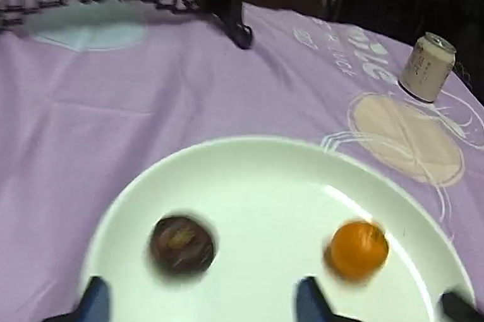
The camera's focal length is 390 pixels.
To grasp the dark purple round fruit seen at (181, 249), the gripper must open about 1.5in.
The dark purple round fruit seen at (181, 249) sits 8.5in from the camera.
